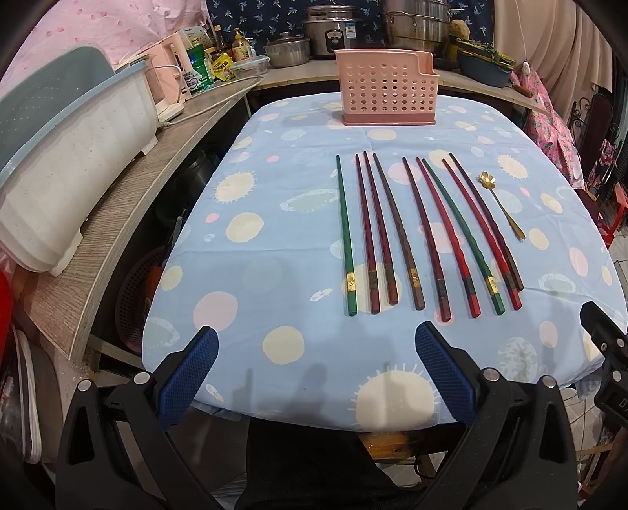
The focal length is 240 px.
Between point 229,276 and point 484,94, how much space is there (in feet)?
3.060

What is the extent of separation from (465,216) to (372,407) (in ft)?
0.750

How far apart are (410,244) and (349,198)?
0.310ft

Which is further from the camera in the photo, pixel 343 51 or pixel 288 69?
pixel 288 69

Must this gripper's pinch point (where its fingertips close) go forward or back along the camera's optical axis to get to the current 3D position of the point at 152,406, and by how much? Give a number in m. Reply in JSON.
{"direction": "back", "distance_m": 0.078}

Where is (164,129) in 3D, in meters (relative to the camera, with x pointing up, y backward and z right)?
(0.290, -0.424, -0.348)

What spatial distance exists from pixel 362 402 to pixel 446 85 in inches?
31.98

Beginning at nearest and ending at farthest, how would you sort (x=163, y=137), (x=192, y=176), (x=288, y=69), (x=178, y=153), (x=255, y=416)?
(x=255, y=416), (x=178, y=153), (x=163, y=137), (x=192, y=176), (x=288, y=69)

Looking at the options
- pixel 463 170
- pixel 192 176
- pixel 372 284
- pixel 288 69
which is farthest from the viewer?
pixel 288 69

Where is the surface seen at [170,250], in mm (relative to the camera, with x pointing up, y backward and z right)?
(10, -539, -368)

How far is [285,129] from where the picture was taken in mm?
424

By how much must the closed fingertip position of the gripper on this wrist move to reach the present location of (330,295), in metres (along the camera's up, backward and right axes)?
(-0.002, -0.083, 0.014)

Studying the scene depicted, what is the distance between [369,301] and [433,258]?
78 millimetres

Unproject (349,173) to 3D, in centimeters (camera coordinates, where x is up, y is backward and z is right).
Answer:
(10.9, -31.2, 4.7)

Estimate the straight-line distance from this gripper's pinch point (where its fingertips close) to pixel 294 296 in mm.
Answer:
90

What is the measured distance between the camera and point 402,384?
6.24 inches

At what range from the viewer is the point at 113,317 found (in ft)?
1.455

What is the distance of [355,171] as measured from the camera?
312 millimetres

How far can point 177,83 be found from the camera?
512 millimetres

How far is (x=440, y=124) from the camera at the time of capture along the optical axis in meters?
0.381

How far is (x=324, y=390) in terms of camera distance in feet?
0.542

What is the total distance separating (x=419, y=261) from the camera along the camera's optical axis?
22.0 centimetres

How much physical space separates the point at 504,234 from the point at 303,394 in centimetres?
27.3

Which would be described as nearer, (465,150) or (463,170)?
(463,170)

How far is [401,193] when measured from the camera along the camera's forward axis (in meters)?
0.277

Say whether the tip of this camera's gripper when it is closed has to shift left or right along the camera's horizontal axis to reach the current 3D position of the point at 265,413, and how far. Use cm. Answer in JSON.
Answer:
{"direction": "left", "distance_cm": 3.9}
